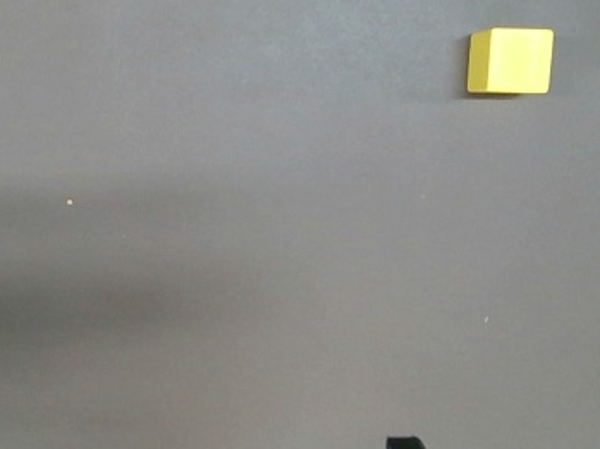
Planning a pinch grasp: is the yellow cube narrower than the 1.9 in finger gap? True or false?
Answer: False.
Guess how far the yellow cube is from the lens. Use inches.
Answer: About 21 in.
